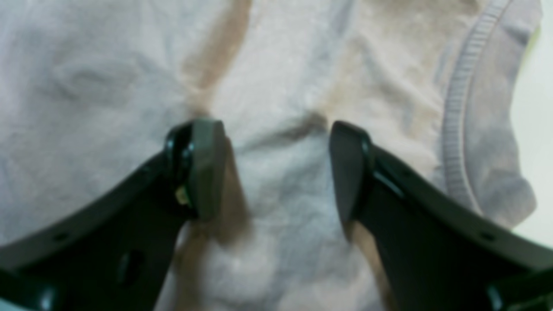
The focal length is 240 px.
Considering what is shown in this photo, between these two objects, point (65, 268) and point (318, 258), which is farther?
point (318, 258)

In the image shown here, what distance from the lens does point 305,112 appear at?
140mm

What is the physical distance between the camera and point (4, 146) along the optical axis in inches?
5.15

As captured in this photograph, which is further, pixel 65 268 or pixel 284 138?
pixel 284 138

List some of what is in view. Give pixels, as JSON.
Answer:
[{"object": "ribbed collar", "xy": [457, 130]}]

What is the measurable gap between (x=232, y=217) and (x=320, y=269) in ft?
0.19

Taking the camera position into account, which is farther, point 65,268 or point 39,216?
point 39,216

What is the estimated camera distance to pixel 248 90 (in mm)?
148

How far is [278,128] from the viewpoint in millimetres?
139

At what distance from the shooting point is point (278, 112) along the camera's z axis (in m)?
0.14

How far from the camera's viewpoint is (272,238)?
0.14 metres

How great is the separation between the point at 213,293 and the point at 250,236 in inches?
1.41

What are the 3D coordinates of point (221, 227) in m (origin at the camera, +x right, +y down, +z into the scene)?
(-0.032, 0.042, 0.137)

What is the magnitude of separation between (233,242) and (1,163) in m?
0.14

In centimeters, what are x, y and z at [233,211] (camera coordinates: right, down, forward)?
(-2.6, 3.2, 13.8)

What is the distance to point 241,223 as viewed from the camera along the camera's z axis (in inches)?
5.45

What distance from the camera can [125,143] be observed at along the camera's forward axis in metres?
0.14

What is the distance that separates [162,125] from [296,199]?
0.09m
